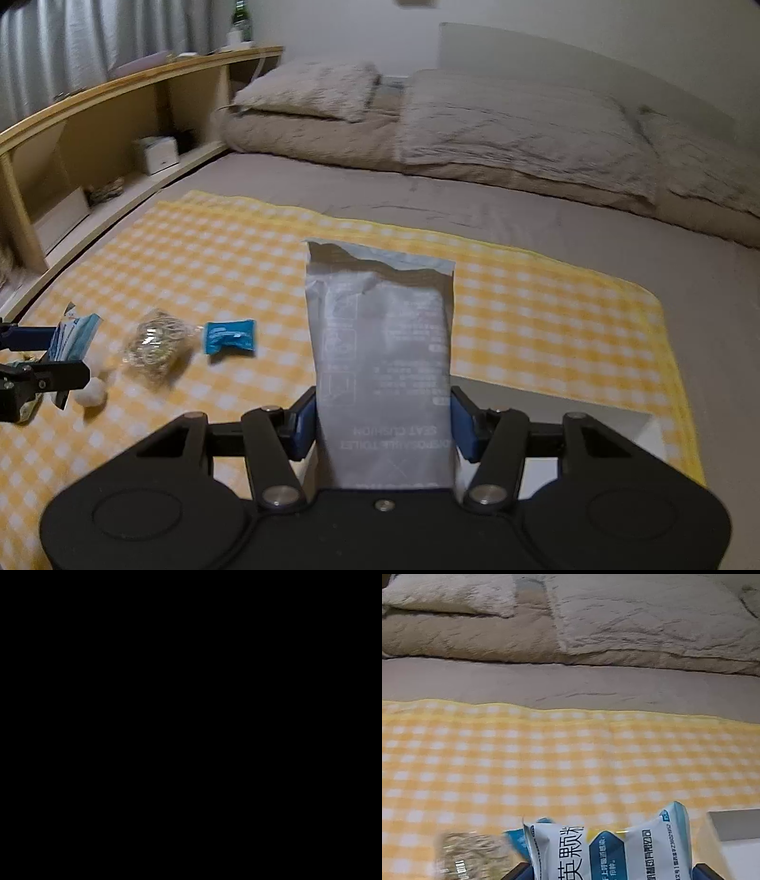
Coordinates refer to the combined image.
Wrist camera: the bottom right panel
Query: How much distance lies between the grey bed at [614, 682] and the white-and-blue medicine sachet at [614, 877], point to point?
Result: 70.8 centimetres
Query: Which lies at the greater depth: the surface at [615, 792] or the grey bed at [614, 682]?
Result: the grey bed at [614, 682]
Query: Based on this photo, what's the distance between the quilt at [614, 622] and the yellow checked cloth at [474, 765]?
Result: 59.5 centimetres
